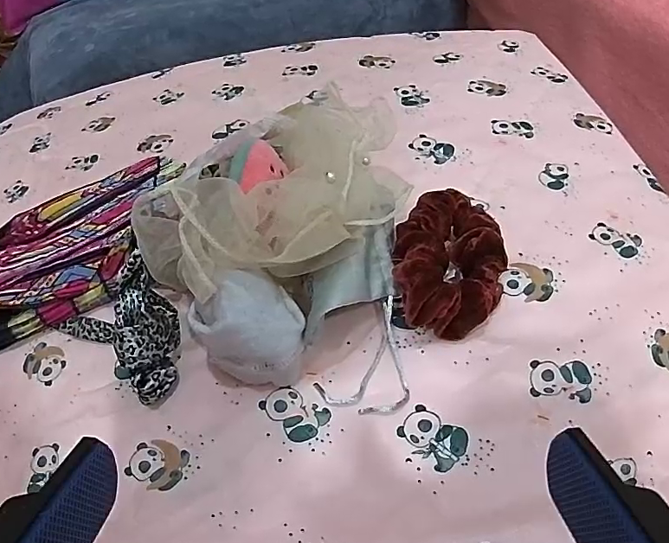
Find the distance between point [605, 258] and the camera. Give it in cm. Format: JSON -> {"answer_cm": 30.6}
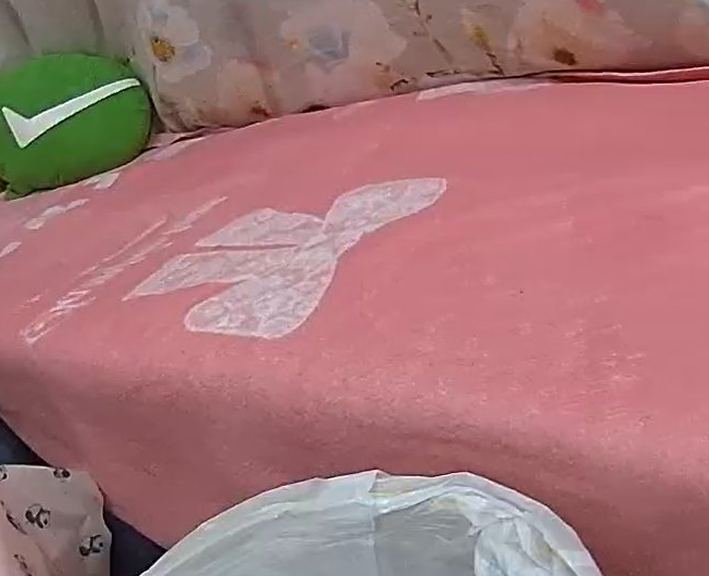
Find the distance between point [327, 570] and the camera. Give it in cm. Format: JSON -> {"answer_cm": 34.0}
